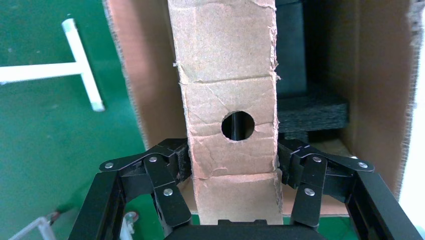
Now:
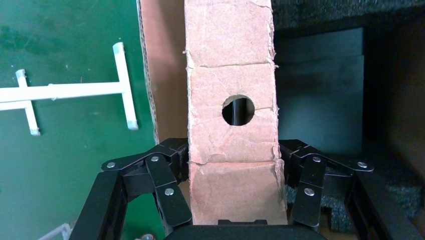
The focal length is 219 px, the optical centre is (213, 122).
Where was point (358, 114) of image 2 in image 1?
[301, 57]
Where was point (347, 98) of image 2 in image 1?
[291, 43]
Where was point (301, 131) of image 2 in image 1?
hidden
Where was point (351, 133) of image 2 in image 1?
[297, 74]
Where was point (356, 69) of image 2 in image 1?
[295, 16]
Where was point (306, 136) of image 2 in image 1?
hidden
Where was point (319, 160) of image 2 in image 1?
on the gripper
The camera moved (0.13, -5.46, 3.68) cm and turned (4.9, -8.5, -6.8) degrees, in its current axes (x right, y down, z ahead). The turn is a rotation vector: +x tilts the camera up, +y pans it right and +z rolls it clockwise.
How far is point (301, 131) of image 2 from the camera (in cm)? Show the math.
Match in image 1: hidden, so can't triangulate
Estimated depth: about 40.3 cm
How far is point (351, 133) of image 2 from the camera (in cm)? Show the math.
Match in image 1: (297, 74)
Lens distortion: small
With the camera's turn undone = (297, 74) rotated by (-4.9, 8.5, 6.8) degrees = (340, 103)
Disparity in y = 103 - 133 = -30 px
Pixels from centre = 103 - 122 = -19 px
Depth = (focal length * move down - pixels from centre * move ahead) / disparity = (219 * (-5.46) - (-19) * 3.68) / (-30) = (-1195.74 - (-69.92)) / (-30) = -1125.82 / (-30) = 37.5 cm
